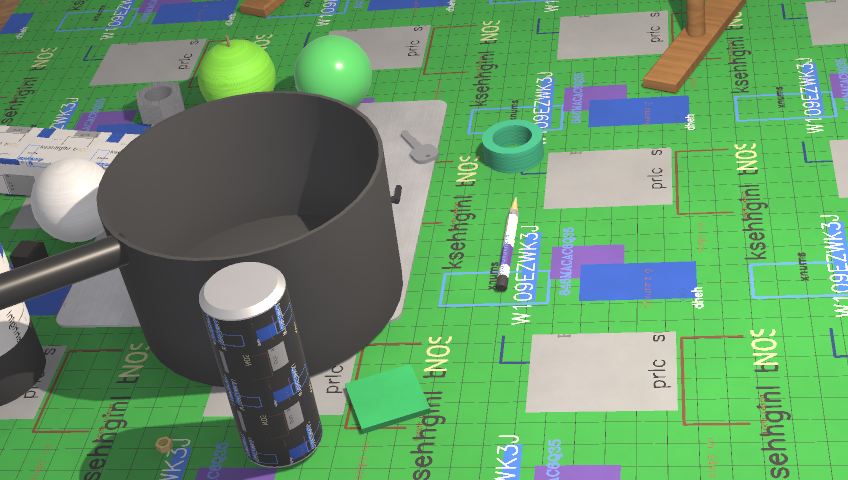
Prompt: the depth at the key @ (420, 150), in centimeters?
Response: 119.2

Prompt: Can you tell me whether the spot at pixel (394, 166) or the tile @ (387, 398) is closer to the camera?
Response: tile @ (387, 398)

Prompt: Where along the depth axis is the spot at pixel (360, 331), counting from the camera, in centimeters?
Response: 100.5

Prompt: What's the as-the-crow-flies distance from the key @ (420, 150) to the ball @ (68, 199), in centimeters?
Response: 28.3

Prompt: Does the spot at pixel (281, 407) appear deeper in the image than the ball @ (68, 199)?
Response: no

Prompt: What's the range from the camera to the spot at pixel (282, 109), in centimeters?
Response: 108.5

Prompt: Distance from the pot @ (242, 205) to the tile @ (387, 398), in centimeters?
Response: 24.3

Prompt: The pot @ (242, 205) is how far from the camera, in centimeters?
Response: 113.4

